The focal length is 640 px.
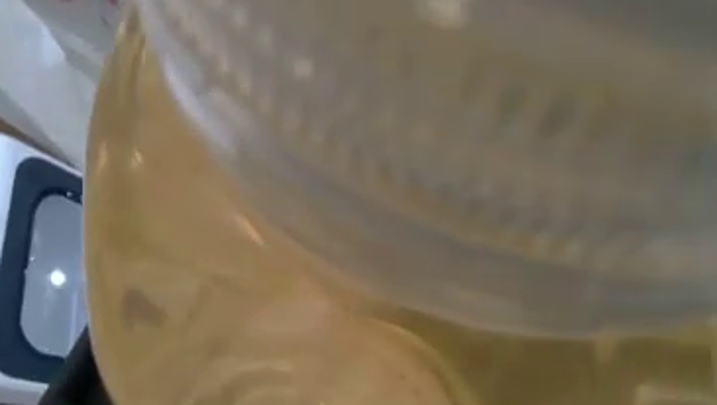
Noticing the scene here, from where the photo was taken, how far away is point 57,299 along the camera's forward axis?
0.741 ft

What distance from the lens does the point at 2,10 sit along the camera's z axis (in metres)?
0.25

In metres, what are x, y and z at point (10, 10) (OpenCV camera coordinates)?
(-0.138, -0.076, 0.247)

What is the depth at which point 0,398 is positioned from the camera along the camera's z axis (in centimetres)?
21.2

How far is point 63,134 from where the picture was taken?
27.9cm

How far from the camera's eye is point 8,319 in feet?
0.67

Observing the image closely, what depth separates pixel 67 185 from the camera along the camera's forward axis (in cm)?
24.6

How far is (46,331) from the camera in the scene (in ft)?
0.71

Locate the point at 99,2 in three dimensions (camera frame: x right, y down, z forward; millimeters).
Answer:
(-112, -86, 272)

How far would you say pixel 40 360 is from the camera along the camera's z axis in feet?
0.70

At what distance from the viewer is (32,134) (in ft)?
0.92

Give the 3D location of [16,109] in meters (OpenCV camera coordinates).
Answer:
(-0.150, -0.041, 0.271)
